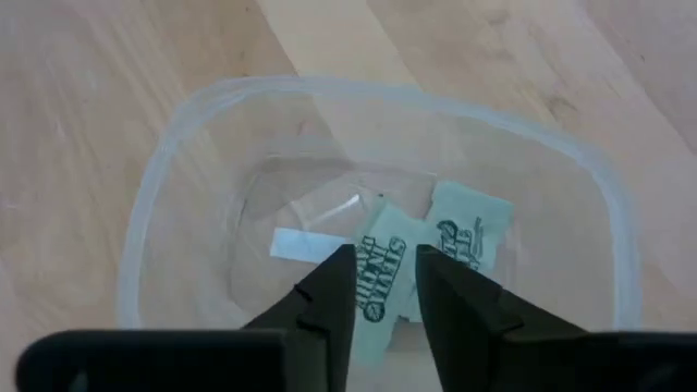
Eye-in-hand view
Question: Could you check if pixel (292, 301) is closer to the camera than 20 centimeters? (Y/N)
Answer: Y.

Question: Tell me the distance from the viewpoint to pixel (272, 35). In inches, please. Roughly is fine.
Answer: Approx. 7 inches.

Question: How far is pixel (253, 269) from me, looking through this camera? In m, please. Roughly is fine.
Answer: Approx. 0.14 meters.

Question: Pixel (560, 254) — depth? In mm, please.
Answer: Approx. 152 millimeters.

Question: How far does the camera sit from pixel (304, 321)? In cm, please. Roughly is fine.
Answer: Approx. 6 centimeters.

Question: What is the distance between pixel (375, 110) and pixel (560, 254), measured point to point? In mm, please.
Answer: Approx. 103 millimeters.

